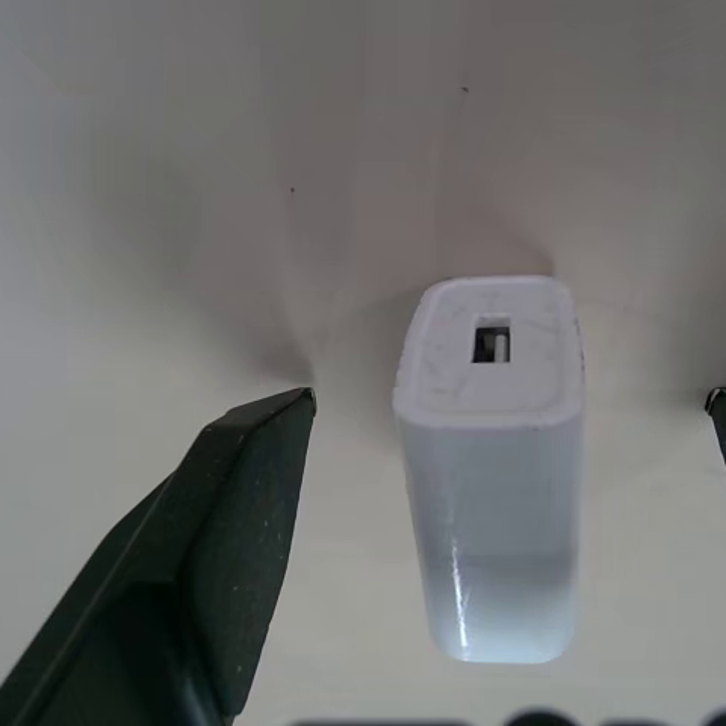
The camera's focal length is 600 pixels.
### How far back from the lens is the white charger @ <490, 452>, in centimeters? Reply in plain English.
The white charger @ <490, 452> is at a depth of 7.4 centimeters.

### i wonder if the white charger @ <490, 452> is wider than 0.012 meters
Yes

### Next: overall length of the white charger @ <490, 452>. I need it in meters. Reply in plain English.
Measured along its longest side, the white charger @ <490, 452> is about 0.060 meters.

